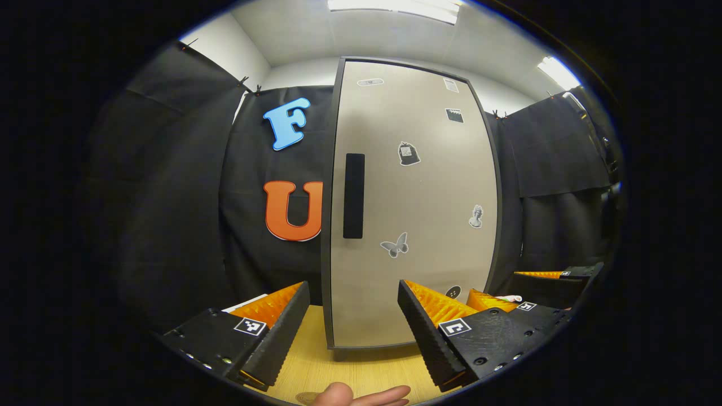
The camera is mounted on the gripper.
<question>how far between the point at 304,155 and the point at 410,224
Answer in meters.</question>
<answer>approximately 0.648 meters</answer>
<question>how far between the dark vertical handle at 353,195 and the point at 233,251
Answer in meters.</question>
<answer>approximately 0.771 meters</answer>
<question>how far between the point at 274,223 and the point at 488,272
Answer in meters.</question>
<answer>approximately 0.771 meters</answer>
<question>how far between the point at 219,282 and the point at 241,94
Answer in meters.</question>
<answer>approximately 1.196 meters</answer>
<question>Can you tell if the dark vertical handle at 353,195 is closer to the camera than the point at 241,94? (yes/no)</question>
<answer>yes</answer>
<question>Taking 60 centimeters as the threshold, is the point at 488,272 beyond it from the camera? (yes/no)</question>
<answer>no</answer>
